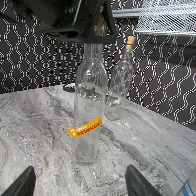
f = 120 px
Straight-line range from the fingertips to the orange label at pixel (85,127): 13.9cm.
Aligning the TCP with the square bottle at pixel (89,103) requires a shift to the right.
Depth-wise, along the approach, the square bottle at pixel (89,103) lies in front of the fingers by 13.1cm.
